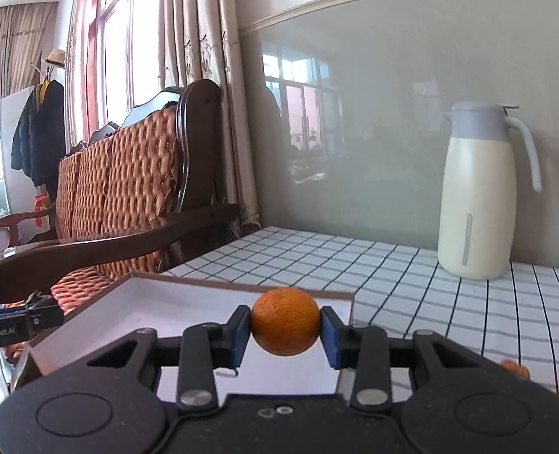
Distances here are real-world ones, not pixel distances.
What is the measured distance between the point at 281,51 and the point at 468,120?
49.7 cm

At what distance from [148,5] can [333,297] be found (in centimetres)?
161.7

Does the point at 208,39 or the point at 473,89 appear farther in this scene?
the point at 208,39

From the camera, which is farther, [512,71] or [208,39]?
[208,39]

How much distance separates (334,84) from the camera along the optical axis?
0.605 meters

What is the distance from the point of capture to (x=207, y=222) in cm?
69.4

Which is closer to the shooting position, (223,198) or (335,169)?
(335,169)

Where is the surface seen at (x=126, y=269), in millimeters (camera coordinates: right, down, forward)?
(-481, 129, 845)

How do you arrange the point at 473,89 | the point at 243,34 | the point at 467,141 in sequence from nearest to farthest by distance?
the point at 467,141 < the point at 473,89 < the point at 243,34

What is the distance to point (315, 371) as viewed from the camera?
0.265 m

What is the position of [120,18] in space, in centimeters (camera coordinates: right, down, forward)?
(-100.4, -132.7, 133.3)

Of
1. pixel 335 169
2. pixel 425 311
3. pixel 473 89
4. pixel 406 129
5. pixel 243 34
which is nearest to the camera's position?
pixel 425 311

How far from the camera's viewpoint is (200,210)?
0.688 m

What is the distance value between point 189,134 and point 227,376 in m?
0.589

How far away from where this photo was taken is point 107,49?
1497mm

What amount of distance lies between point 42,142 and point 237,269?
7.050 feet

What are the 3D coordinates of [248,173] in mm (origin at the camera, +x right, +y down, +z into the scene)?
(-82, -142, 783)

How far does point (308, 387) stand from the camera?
0.245m

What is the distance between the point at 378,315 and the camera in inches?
13.79

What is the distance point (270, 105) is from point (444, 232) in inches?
20.56

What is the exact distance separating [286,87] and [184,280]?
52.7 cm

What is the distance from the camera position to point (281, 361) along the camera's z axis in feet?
0.929

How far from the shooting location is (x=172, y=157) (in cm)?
70.0
